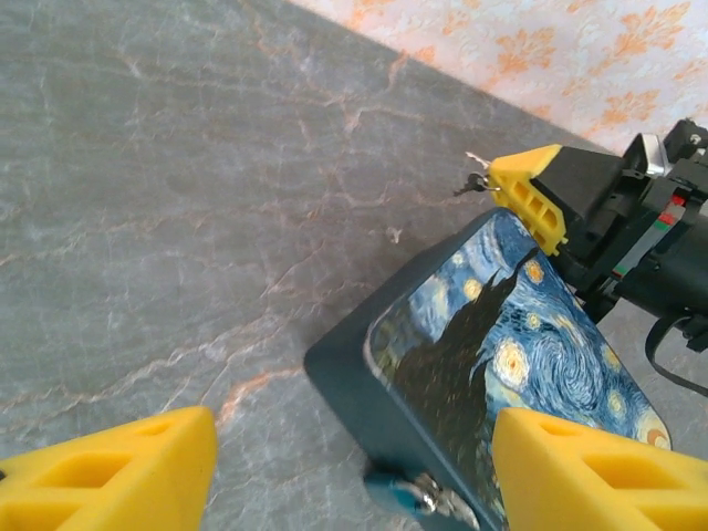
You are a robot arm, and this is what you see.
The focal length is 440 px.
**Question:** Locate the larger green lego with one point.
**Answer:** Not in view.

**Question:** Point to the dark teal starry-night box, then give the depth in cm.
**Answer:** [498, 343], 20.6 cm

